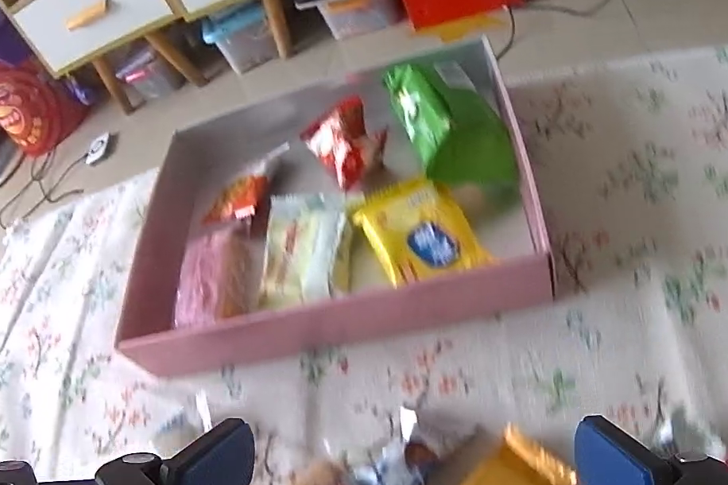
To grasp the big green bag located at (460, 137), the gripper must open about 0.052 m.
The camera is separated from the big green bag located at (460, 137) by 0.336 m.
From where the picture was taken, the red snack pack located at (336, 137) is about 0.388 m away.
